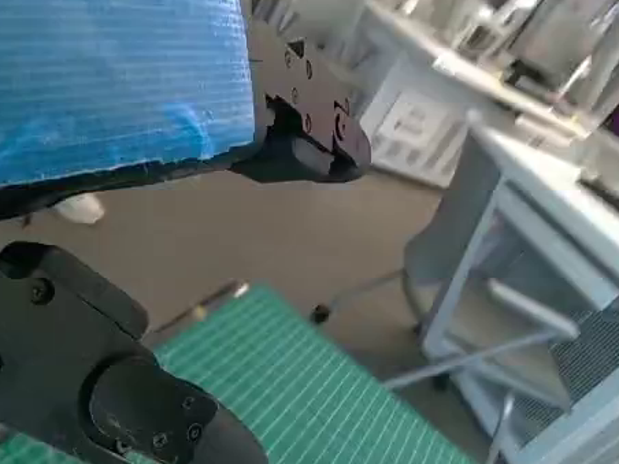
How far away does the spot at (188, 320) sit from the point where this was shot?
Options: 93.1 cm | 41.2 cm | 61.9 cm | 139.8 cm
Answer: 41.2 cm
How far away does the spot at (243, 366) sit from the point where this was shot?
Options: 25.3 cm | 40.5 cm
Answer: 40.5 cm
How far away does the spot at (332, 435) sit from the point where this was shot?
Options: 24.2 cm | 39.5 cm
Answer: 39.5 cm
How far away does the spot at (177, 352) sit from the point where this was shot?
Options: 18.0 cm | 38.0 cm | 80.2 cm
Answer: 38.0 cm
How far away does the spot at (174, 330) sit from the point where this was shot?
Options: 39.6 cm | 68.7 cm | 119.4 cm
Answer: 39.6 cm
